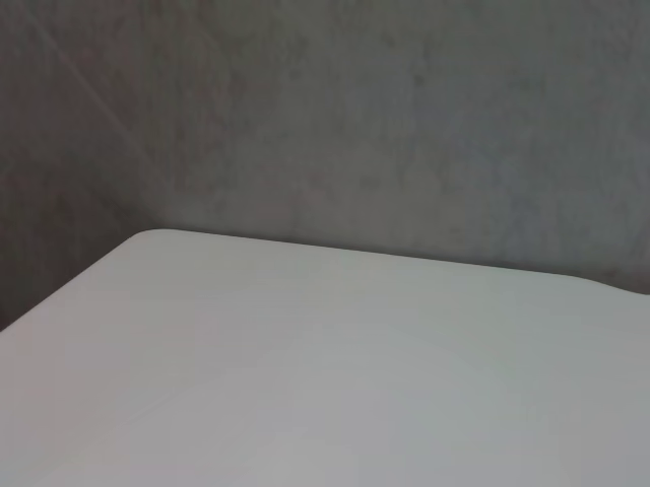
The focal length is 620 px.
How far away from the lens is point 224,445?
0.299m

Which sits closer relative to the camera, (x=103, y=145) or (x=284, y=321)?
(x=284, y=321)

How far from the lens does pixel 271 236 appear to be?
0.579 m

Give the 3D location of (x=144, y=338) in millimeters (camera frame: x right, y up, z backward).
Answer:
(-109, -58, -390)

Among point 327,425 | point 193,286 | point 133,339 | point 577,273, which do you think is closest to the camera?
point 327,425

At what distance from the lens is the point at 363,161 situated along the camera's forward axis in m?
0.537

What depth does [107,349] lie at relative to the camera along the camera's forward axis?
37.5 centimetres

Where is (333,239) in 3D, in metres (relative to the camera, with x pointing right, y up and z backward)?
(0.014, 0.006, -0.573)

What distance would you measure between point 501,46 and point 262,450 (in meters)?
0.358

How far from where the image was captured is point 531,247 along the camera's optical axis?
1.809ft

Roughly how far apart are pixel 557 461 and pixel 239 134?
36.2cm

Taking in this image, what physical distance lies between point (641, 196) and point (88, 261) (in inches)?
19.74

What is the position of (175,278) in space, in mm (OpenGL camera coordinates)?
(-111, -25, -480)

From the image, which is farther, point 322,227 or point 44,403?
point 322,227

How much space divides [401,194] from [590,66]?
17.7cm

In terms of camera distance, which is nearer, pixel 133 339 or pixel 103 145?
pixel 133 339

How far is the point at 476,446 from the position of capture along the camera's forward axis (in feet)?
1.023

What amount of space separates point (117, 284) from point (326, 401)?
20.5 centimetres

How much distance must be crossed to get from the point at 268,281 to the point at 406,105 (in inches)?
7.28

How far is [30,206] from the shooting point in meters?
0.592

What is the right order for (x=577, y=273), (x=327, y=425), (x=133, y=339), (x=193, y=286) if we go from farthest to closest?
(x=577, y=273)
(x=193, y=286)
(x=133, y=339)
(x=327, y=425)

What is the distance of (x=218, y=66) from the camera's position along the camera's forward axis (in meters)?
0.520

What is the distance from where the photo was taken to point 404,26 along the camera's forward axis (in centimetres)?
48.8
